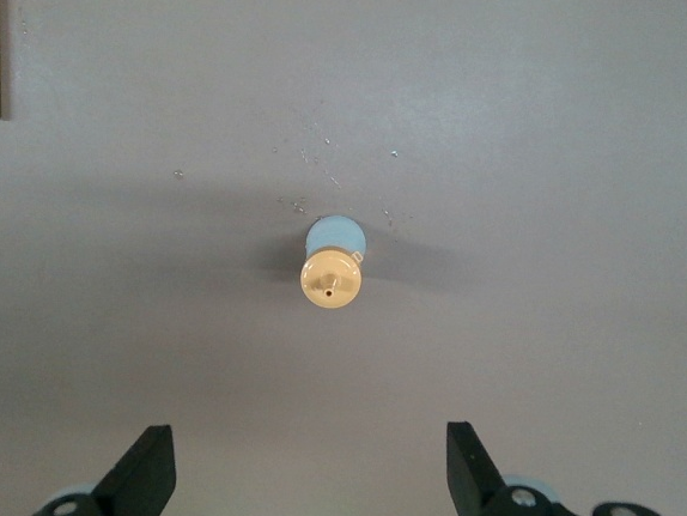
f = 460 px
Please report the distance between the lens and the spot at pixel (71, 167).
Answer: It's 54.4 centimeters away.
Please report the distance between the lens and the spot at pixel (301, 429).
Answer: It's 61.7 centimeters away.
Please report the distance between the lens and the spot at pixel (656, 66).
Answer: It's 50.9 centimeters away.
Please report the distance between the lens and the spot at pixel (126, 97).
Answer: It's 52.4 centimeters away.
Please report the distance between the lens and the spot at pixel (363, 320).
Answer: It's 58.1 centimeters away.
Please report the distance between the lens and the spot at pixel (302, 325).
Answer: It's 58.3 centimeters away.
